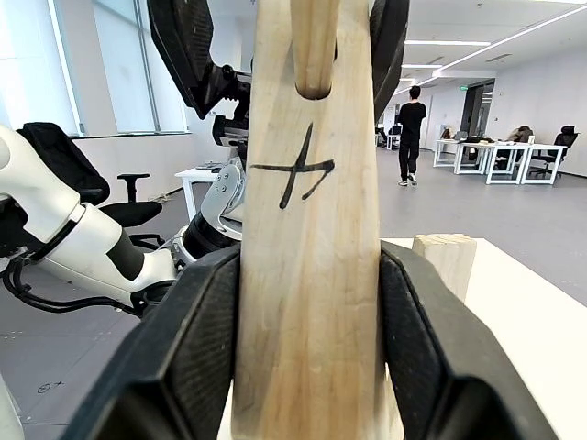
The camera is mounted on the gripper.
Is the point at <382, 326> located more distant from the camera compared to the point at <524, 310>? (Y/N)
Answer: N
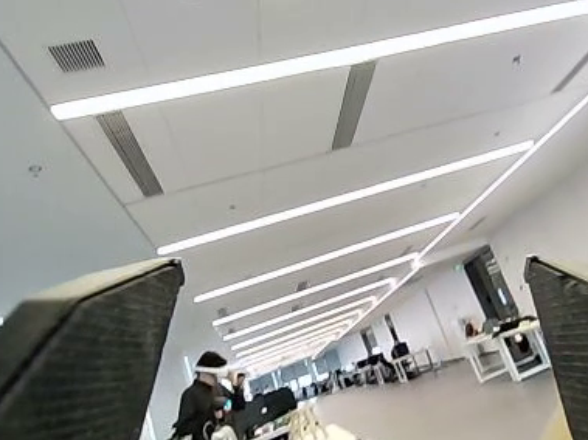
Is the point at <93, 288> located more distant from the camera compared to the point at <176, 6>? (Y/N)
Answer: N
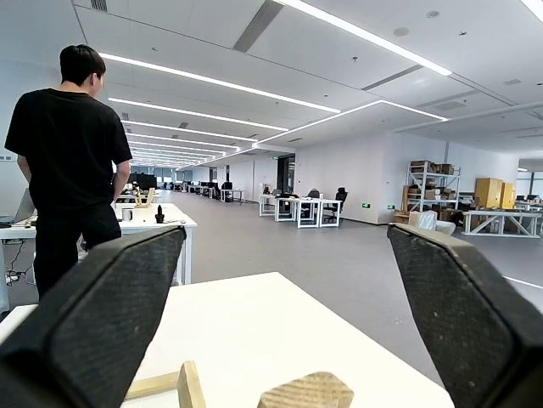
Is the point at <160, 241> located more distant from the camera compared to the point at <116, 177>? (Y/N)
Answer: N
